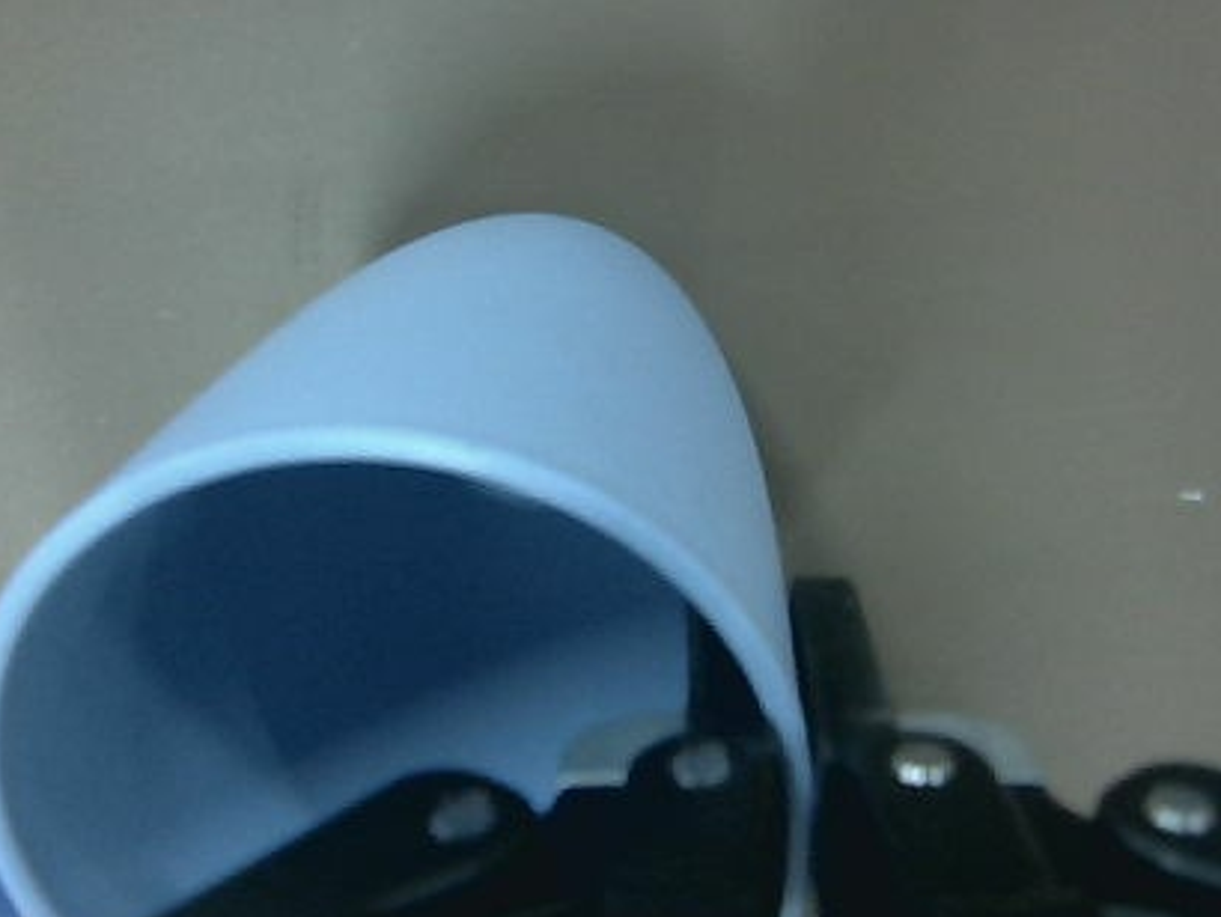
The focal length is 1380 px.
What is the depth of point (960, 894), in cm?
9.6
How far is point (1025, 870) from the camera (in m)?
0.099
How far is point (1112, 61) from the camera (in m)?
0.210
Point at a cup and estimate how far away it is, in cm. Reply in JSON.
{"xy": [430, 543], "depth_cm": 21.1}
